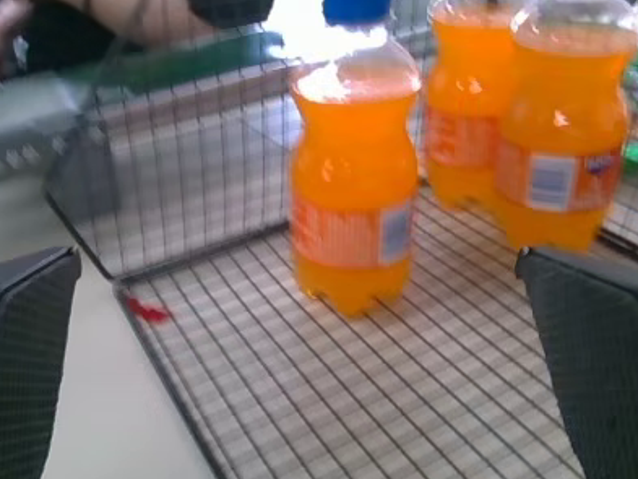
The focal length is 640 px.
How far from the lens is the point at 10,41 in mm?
819

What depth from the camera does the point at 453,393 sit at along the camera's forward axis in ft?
0.955

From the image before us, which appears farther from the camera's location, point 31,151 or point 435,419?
point 31,151

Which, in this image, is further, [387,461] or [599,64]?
[599,64]

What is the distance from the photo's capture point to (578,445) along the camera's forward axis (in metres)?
0.090

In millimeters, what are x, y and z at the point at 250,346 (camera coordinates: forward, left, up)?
(318, 34, -53)

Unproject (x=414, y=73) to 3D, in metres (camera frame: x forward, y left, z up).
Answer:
(0.289, -0.042, 0.073)

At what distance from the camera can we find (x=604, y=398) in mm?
83

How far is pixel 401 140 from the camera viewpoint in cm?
29.4

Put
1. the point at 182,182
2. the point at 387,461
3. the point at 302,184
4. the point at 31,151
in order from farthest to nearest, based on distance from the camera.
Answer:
the point at 182,182
the point at 31,151
the point at 302,184
the point at 387,461

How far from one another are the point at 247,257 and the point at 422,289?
102mm

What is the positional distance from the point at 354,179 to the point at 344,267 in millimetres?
45

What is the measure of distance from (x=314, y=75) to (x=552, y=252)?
7.87 inches

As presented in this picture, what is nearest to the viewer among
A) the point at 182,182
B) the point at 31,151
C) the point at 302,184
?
the point at 302,184

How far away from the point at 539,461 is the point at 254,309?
0.499 feet

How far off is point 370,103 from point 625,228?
0.194 metres

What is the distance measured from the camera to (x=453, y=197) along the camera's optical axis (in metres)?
0.408

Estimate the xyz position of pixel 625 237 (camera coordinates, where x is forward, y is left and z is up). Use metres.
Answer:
(0.379, -0.169, 0.001)

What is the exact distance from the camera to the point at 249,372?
30.2 centimetres

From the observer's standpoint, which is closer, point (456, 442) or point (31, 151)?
point (456, 442)

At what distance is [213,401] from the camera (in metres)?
0.287

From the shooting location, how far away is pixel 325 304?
1.132 feet
